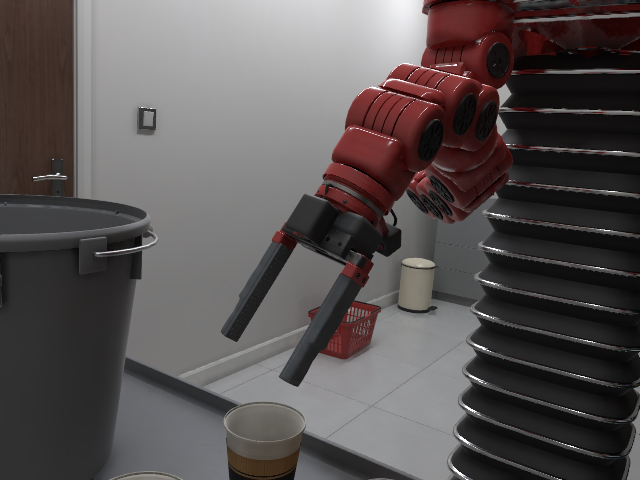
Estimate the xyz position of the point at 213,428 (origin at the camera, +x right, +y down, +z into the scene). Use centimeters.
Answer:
(-13.0, 23.0, 68.8)

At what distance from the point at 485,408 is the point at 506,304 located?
22.1cm

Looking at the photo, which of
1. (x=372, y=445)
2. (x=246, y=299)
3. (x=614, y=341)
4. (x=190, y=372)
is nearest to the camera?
(x=246, y=299)

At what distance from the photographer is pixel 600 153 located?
975 mm

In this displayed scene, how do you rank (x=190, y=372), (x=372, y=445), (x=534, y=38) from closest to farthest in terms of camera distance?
1. (x=534, y=38)
2. (x=372, y=445)
3. (x=190, y=372)

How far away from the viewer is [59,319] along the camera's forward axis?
0.484 metres

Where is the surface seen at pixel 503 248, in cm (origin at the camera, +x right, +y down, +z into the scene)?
(35.8, 1.7, 109.9)

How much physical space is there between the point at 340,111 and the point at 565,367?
8.331ft

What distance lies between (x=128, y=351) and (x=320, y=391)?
0.948 m

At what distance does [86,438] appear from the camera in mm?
545

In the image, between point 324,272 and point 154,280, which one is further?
point 324,272

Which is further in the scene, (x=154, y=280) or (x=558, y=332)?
(x=154, y=280)

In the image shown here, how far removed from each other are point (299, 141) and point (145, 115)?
1.046 m

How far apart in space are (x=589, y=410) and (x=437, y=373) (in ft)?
6.894

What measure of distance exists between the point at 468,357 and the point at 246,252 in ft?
4.939

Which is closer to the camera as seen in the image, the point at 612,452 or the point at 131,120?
the point at 612,452

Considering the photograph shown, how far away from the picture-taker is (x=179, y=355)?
2575 mm

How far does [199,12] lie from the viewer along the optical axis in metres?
2.359

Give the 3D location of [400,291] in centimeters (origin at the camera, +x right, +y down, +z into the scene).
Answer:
(60.9, 39.0, 425.8)

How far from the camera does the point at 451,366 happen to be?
3209 mm

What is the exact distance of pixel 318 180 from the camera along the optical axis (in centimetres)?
328.2

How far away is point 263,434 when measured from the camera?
561 millimetres

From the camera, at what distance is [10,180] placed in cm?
182.7
